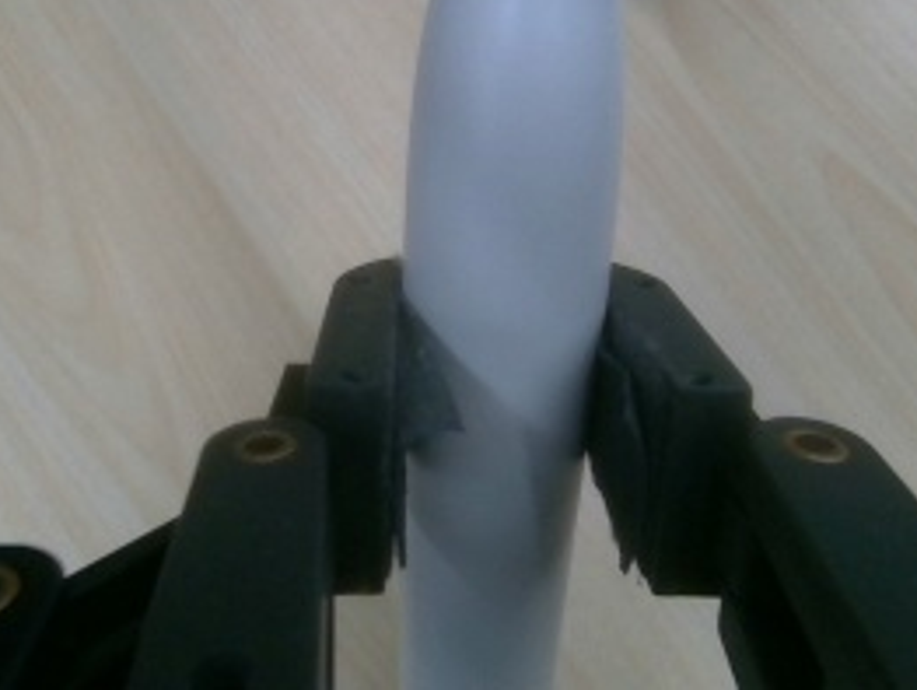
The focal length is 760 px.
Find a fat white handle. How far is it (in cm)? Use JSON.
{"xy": [505, 285], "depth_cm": 8.3}
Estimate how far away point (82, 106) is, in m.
0.216
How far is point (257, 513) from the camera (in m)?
0.061
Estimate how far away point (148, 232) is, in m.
0.206
